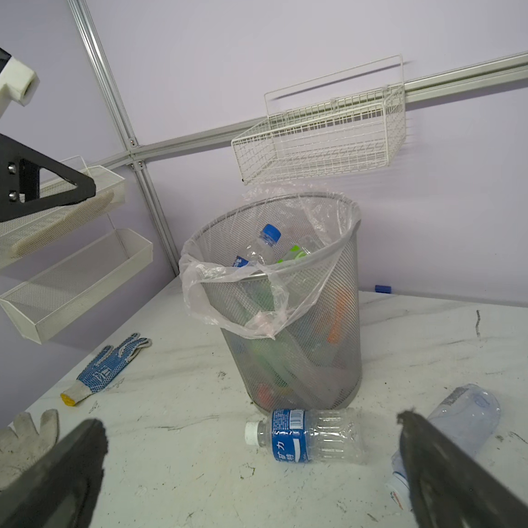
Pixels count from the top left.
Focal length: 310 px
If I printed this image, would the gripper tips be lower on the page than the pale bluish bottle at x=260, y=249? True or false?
true
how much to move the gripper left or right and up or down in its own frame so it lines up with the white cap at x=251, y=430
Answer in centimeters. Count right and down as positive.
[0.9, 33.3]
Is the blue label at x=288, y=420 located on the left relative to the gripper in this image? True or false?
false
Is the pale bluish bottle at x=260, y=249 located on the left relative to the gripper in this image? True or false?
false
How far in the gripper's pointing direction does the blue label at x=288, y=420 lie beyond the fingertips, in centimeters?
22.5
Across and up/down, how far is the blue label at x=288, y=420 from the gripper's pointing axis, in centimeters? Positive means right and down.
[6.0, 30.1]
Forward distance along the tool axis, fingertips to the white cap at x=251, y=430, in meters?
0.235
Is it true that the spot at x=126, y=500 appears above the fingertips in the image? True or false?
false
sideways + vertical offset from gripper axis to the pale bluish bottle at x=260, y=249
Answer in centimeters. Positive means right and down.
[2.5, 12.7]
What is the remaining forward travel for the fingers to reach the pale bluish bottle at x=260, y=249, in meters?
0.382
